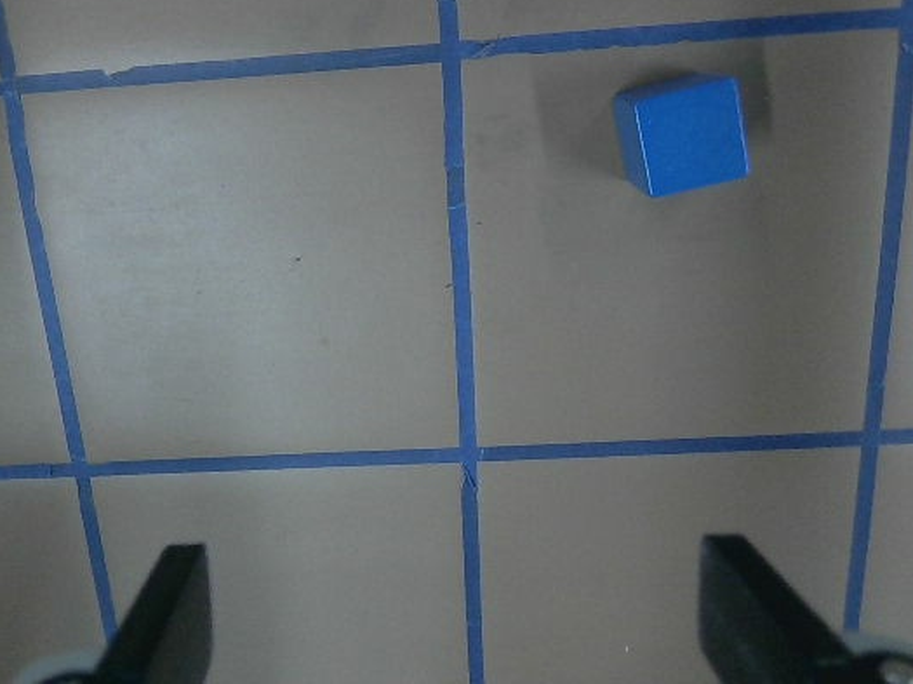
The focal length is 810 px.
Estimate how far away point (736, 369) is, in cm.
47.3
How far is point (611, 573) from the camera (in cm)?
51.5
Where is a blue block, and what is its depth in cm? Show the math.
Position in the image: (682, 127)
Edges: (620, 148), (743, 120)
Size in pixels = √((743 − 620)² + (148 − 120)²) = 126 px
Actual size ≈ 6.0 cm
Depth = focal length × actual size / size in pixels = 810 × 6.0 / 126 = 38.6 cm
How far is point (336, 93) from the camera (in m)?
0.442
